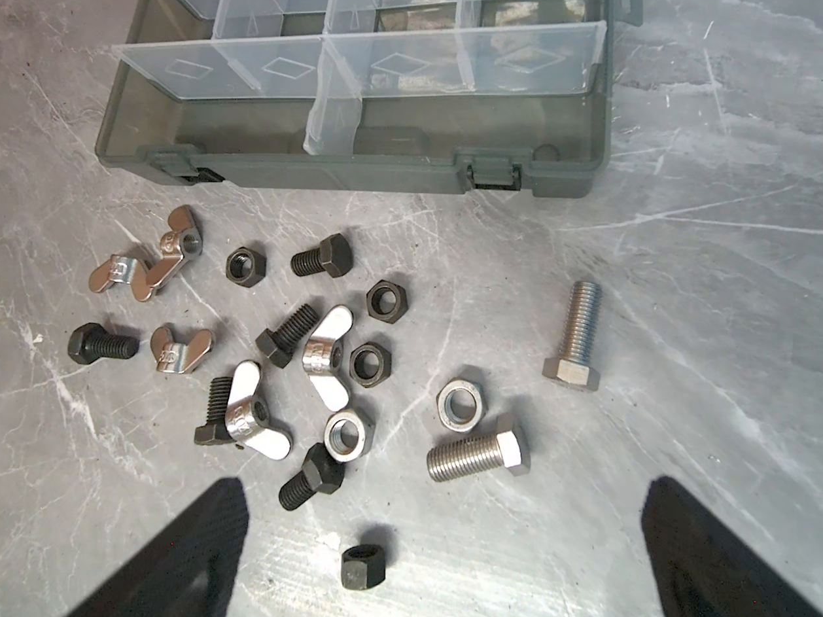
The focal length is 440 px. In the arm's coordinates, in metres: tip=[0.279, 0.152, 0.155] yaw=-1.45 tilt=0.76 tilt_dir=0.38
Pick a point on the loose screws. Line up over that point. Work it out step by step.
Loose screws: at (574, 336)
Where the gripper would land: (498, 432)
Error right in the image ≈ 0.038 m
Error up in the image ≈ 0.042 m
Image right, in the arm's axes = (cos(yaw), sin(yaw)) = (cos(-1.45), sin(-1.45)) = (0.121, -0.993)
Image up, in the arm's axes = (-sin(yaw), cos(yaw)) = (0.993, 0.121)
Move = error right × image right + error up × image up = 0.038 × (0.121, -0.993) + 0.042 × (0.993, 0.121) = (0.046, -0.033) m
Goal = tip + move = (0.279, 0.152) + (0.046, -0.033) = (0.325, 0.119) m
Length of the move = √(0.046² + (-0.033)²) = 0.057 m
Lined up before moving (within 0.02 m)? 0.057 ≥ 0.02, so no
